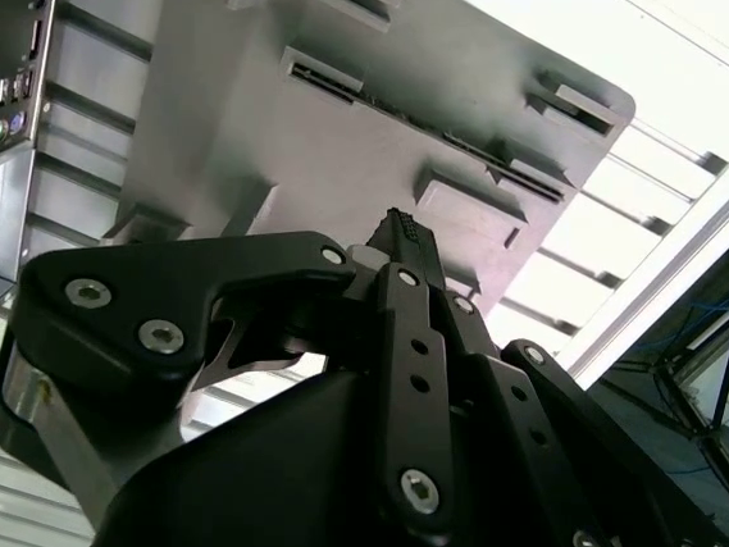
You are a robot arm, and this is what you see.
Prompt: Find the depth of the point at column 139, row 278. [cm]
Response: 8.5 cm

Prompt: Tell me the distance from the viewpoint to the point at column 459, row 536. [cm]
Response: 6.9 cm

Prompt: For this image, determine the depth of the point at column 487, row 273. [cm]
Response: 28.6 cm

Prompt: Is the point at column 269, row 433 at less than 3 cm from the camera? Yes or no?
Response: no

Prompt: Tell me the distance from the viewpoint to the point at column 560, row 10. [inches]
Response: 8.7 in

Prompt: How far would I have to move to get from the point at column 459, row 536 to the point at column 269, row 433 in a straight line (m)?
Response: 0.030 m

